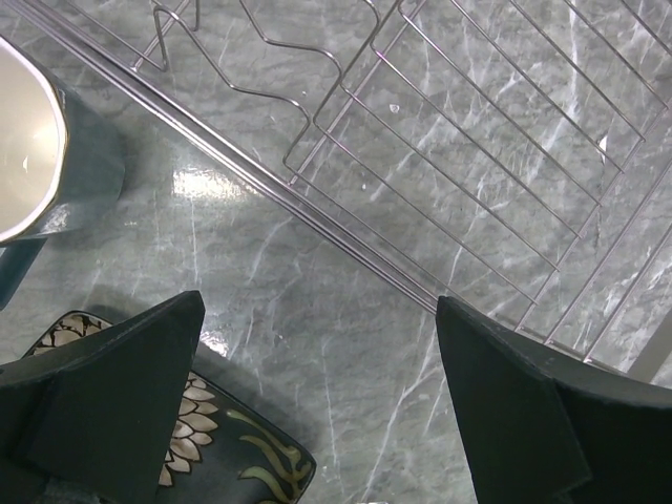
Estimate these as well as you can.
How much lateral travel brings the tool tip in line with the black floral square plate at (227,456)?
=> Approximately 2.6in left.
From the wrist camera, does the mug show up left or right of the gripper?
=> Looks like left.
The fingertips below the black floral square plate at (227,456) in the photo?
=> No.
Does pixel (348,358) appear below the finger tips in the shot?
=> Yes.
